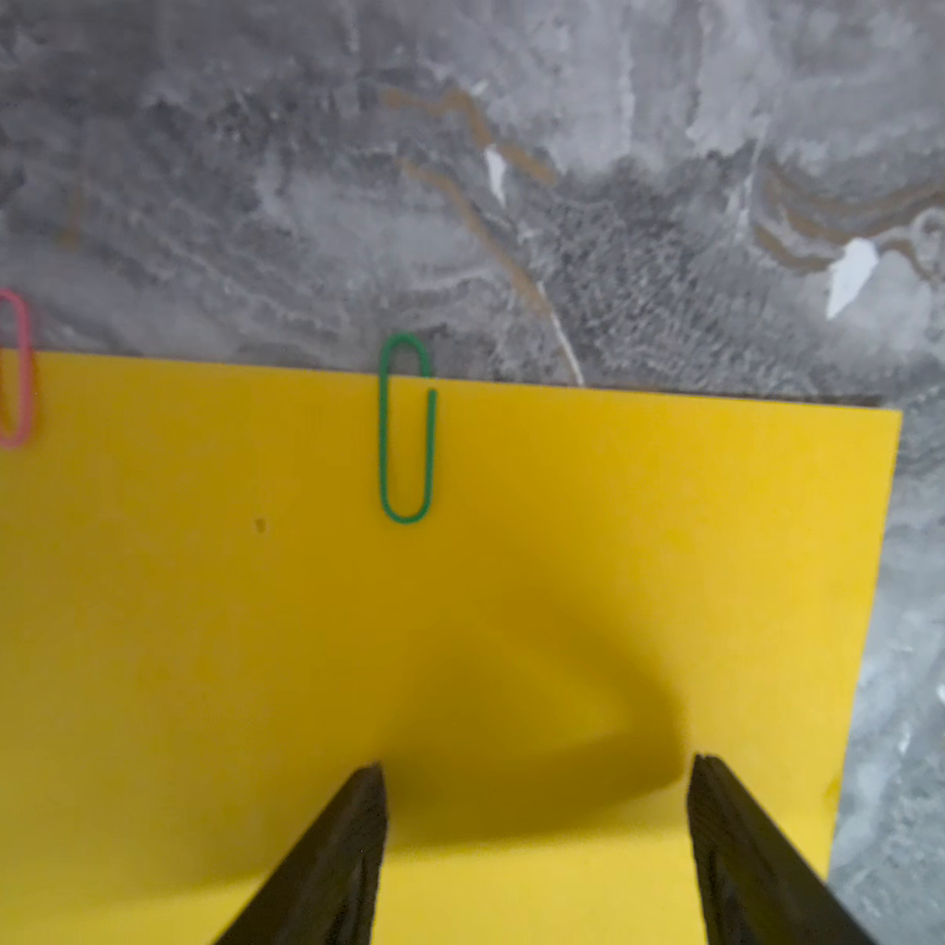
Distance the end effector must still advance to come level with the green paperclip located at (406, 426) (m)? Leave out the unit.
0.018
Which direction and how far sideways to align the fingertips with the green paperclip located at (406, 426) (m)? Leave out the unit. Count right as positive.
-0.021
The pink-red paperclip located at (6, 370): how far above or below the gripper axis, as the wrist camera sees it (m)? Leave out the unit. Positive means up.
0.067
